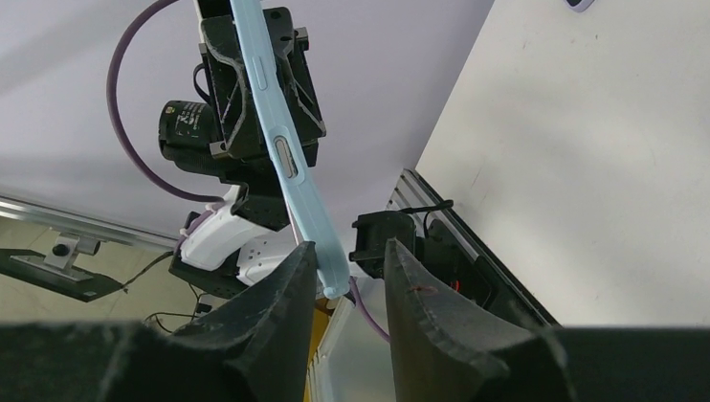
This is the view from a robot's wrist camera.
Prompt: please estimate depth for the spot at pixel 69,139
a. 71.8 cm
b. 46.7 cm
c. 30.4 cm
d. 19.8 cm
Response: a

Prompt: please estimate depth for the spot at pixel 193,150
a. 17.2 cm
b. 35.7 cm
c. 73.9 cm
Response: b

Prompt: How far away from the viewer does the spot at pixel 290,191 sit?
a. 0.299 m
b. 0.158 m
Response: b

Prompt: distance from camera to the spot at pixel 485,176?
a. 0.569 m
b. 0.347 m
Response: a

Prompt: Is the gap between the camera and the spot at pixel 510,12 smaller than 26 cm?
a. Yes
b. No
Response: b

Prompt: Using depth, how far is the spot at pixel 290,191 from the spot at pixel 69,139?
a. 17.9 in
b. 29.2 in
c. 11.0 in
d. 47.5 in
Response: b

